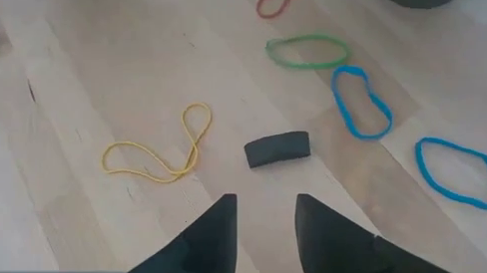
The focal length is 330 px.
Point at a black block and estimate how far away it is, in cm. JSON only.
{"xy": [275, 146], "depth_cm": 26.2}
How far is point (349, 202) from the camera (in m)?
0.255
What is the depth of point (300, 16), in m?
0.315
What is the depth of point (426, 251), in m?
0.237
